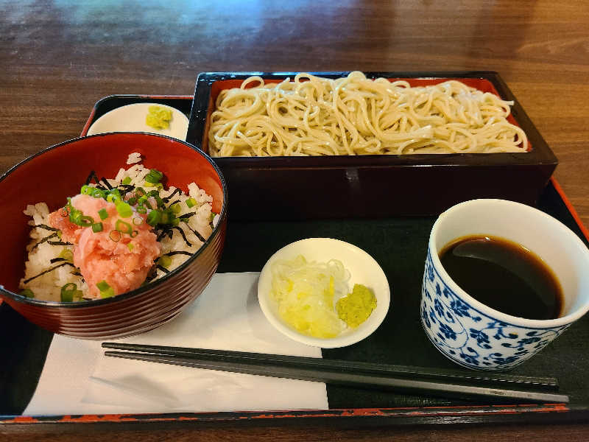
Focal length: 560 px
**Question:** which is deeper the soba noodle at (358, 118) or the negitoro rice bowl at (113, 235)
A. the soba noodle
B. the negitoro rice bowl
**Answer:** A

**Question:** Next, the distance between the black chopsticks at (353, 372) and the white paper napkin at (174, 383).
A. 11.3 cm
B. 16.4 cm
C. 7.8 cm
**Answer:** C

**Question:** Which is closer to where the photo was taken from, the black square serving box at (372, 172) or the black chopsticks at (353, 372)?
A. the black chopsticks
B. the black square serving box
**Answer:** A

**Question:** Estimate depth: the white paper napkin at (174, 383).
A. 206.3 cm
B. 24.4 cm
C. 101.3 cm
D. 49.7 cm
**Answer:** B

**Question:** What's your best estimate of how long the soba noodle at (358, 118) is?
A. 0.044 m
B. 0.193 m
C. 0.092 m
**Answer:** B

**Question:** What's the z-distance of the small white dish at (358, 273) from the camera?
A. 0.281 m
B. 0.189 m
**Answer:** A

